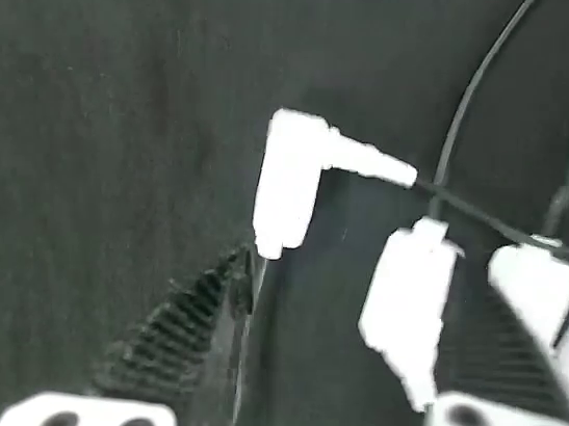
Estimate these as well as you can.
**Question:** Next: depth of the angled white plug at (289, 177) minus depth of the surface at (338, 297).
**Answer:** -3.2 centimeters

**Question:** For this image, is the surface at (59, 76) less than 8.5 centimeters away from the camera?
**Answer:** no

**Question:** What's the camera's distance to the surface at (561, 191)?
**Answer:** 21.1 centimeters

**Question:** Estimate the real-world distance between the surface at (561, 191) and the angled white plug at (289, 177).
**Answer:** 12.6 centimeters

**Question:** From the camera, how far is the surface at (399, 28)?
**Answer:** 18.8 centimeters

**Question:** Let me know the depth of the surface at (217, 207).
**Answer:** 20.4 centimeters

